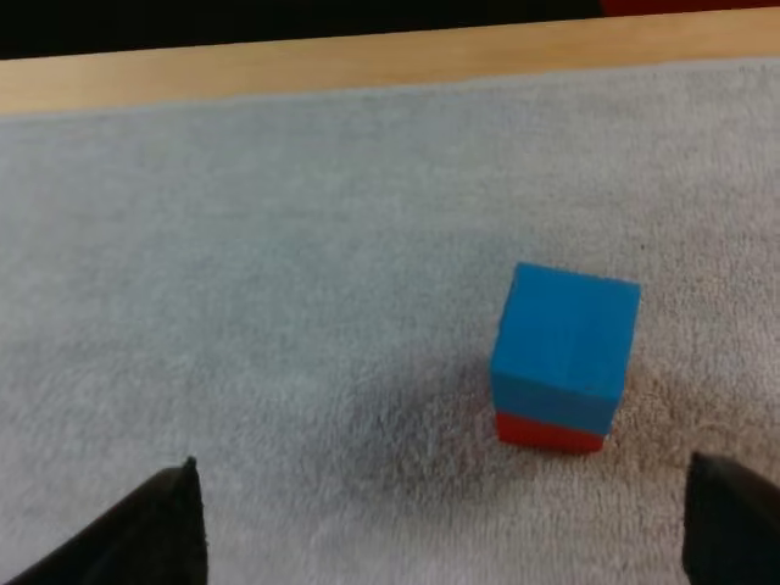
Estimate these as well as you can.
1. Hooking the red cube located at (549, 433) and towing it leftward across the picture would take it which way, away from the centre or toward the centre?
toward the centre
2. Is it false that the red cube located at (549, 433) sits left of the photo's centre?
yes
